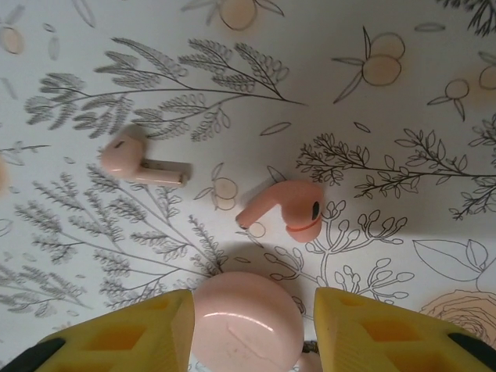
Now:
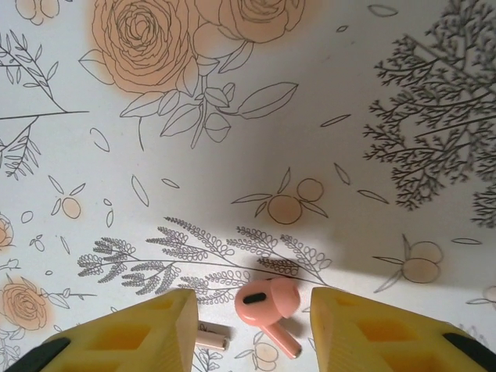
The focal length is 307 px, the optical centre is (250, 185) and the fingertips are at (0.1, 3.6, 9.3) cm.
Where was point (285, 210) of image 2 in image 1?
[238, 13]
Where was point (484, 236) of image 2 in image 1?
[448, 18]
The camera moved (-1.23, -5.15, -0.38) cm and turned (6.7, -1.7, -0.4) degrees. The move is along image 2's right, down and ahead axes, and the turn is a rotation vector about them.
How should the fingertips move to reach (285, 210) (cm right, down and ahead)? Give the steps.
In image 1: (238, 13)
Lens distortion: small
Without the rotation = (238, 13) rotated by (-6.7, 1.7, 0.4) degrees = (249, 58)
Shift in y = 58 - 210 = -152 px
Pixels from centre = 58 - 185 = -127 px
Depth = (focal length × move down - pixels from centre × move ahead) / shift = (307 × (-5.15) - (-127) × (-0.38)) / (-152) = (-1581.05 - 48.26) / (-152) = -1629.31 / (-152) = 10.7 cm
Right of the camera = (x - centre x) × depth / focal length = (285 - 250) × 10.7 / 307 = 1.2 cm
Down from the camera = (y - centre y) × depth / focal length = (210 - 185) × 10.7 / 307 = 0.9 cm
Offset = (right, down, depth) - fingertips = (1.2, 0.9, 10.7) - (0.1, 3.6, 9.3) = (1.1, -2.7, 1.4) cm
Is that point where the fingertips would close? no
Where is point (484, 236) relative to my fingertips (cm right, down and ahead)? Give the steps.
In image 1: (448, 18)
Lens distortion: small
Without the rotation = (448, 18) rotated by (-6.7, 1.7, 0.4) degrees = (451, 61)
Shift in y = 61 - 236 = -175 px
Pixels from centre = 61 - 185 = -124 px
Depth = (focal length × move down - pixels from centre × move ahead) / shift = (307 × (-5.15) - (-124) × (-0.38)) / (-175) = (-1581.05 - 47.12) / (-175) = -1628.17 / (-175) = 9.3 cm
Right of the camera = (x - centre x) × depth / focal length = (484 - 250) × 9.3 / 307 = 7.1 cm
Down from the camera = (y - centre y) × depth / focal length = (236 - 185) × 9.3 / 307 = 1.5 cm
Offset = (right, down, depth) - fingertips = (7.1, 1.5, 9.3) - (0.1, 3.6, 9.3) = (7.0, -2.1, 0.0) cm
Is that point where the fingertips would close? no
